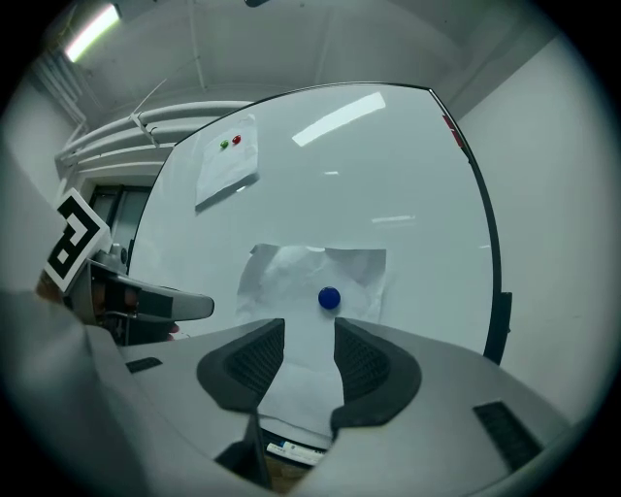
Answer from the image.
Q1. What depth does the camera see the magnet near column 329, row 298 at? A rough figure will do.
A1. 19 cm.

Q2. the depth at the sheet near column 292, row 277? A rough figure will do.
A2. 21 cm.

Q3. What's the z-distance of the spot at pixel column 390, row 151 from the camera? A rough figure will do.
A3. 22 cm.

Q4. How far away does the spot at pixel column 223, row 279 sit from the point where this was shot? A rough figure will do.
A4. 24 cm.

